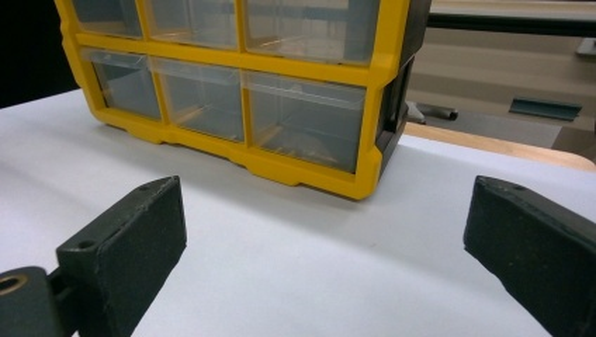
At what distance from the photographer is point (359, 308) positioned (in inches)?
7.46

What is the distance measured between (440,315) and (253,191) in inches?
7.19

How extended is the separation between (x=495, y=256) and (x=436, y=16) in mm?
1035

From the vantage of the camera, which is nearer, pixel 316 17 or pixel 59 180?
pixel 316 17

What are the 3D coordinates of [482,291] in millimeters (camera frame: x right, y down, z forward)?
(122, 81, 199)

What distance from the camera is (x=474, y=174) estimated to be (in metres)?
0.322

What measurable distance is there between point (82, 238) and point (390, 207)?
0.249m

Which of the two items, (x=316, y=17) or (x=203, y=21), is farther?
(x=203, y=21)

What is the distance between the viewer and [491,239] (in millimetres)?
85

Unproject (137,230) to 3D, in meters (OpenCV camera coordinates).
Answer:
(-0.037, 0.015, 0.070)

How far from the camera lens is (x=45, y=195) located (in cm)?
28.5

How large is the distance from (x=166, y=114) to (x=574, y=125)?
4.733ft

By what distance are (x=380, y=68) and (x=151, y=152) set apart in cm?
27.7

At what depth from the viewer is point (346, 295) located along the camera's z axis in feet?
0.647

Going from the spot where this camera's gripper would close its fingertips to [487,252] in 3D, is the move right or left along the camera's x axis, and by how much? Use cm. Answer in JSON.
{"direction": "right", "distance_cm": 4.5}

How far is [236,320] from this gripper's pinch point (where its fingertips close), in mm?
119

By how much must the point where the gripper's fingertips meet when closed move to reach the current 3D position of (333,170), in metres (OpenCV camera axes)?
(0.025, -0.004, 0.170)

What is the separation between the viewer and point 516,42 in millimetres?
1101

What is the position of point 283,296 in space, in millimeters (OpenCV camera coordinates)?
(-9, 83, 196)

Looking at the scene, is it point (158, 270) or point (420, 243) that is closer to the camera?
point (158, 270)

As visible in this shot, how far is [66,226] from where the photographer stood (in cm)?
25.0

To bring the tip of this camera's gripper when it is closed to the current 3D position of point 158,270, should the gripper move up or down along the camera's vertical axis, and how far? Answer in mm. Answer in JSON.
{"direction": "down", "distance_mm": 20}

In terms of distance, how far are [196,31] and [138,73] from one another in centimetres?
11.4

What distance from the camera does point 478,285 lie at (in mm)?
204

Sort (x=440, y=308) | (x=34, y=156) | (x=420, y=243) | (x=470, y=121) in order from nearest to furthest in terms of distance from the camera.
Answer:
(x=440, y=308) → (x=420, y=243) → (x=34, y=156) → (x=470, y=121)

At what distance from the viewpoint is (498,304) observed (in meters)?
0.191

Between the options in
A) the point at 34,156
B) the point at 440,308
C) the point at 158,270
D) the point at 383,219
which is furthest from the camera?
the point at 34,156
